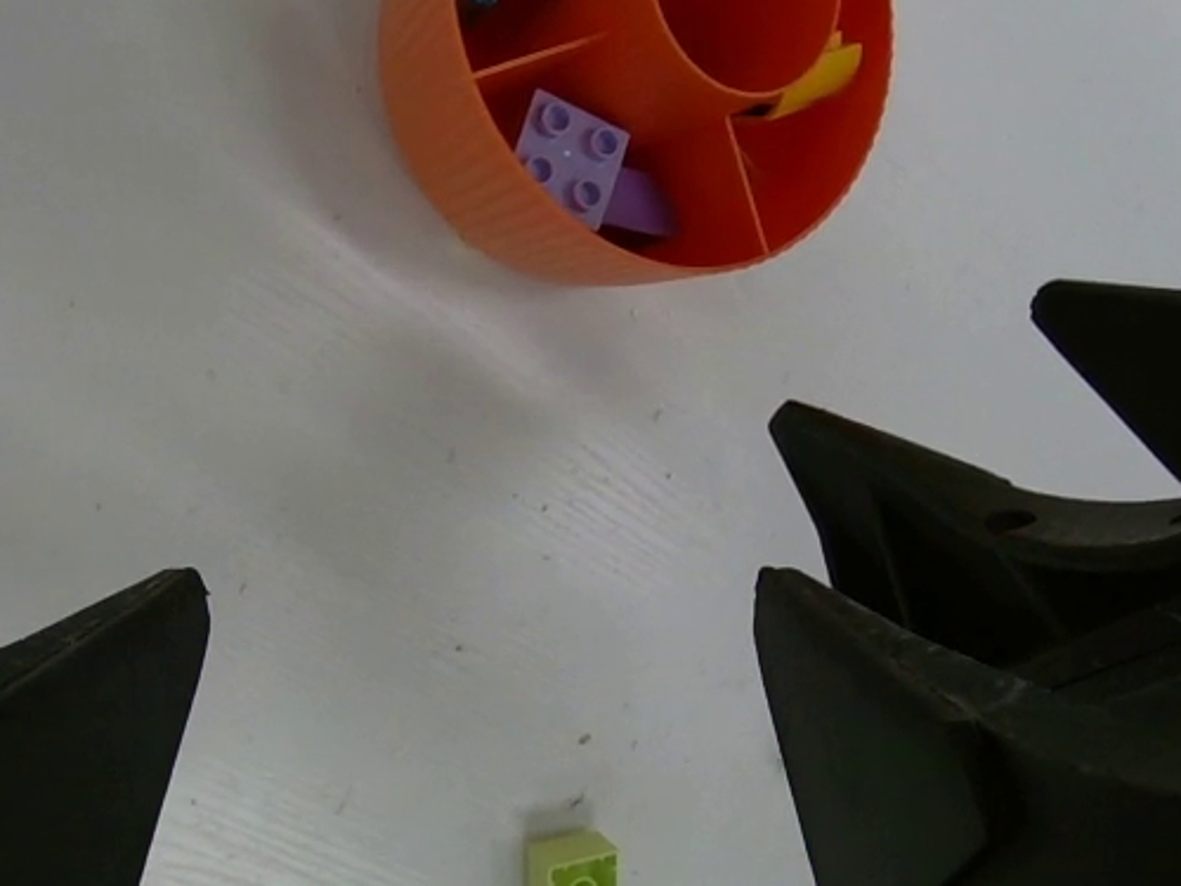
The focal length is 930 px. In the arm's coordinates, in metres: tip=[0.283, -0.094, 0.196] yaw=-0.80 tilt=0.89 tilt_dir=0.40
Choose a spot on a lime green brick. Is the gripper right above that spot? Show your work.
Lime green brick: pixel (575, 870)
Spot straight below the gripper: (270, 498)
Error right in the picture ≈ 0.111 m
Error up in the picture ≈ -0.151 m
Picture right, in the arm's axes = (cos(yaw), sin(yaw)) = (cos(-0.80), sin(-0.80)) = (0.697, -0.717)
Picture up, in the arm's axes = (-sin(yaw), cos(yaw)) = (0.717, 0.697)
Move = error right × picture right + error up × picture up = 0.111 × (0.697, -0.717) + (-0.151) × (0.717, 0.697) = (-0.031, -0.185) m
Goal = tip + move = (0.283, -0.094) + (-0.031, -0.185) = (0.252, -0.279) m
Length of the move = √((-0.031)² + (-0.185)²) = 0.188 m
Lined up (within 0.02 m)? 0.188 ≥ 0.02, so no
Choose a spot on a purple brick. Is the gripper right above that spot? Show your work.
Purple brick: pixel (568, 150)
Spot straight below the gripper: (270, 498)
Error right in the picture ≈ 0.072 m
Error up in the picture ≈ 0.104 m
Picture right, in the arm's axes = (cos(yaw), sin(yaw)) = (cos(-0.80), sin(-0.80)) = (0.697, -0.717)
Picture up, in the arm's axes = (-sin(yaw), cos(yaw)) = (0.717, 0.697)
Move = error right × picture right + error up × picture up = 0.072 × (0.697, -0.717) + 0.104 × (0.717, 0.697) = (0.125, 0.021) m
Goal = tip + move = (0.283, -0.094) + (0.125, 0.021) = (0.408, -0.073) m
Length of the move = √(0.125² + 0.021²) = 0.127 m
Lined up (within 0.02 m)? 0.127 ≥ 0.02, so no
